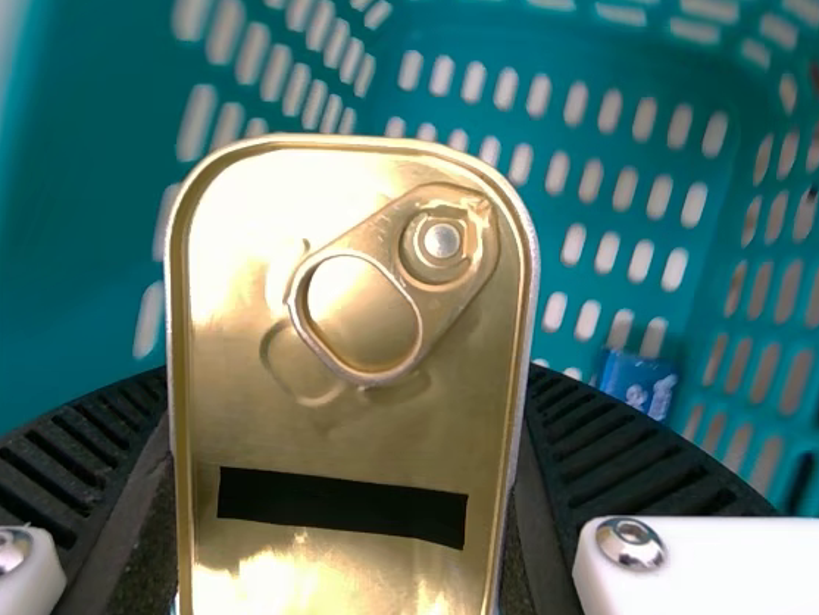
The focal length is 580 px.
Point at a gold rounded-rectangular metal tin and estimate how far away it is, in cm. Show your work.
Pixel: (346, 430)
Endpoints: (171, 410), (522, 410)
Apparent span = 522 - 171 = 351 px
Real span ≈ 5.8 cm
Depth = focal length · real span / apparent span = 580 · 5.8 / 351 = 9.6 cm
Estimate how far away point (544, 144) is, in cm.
30.9
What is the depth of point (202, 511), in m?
0.100
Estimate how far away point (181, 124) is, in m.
0.183
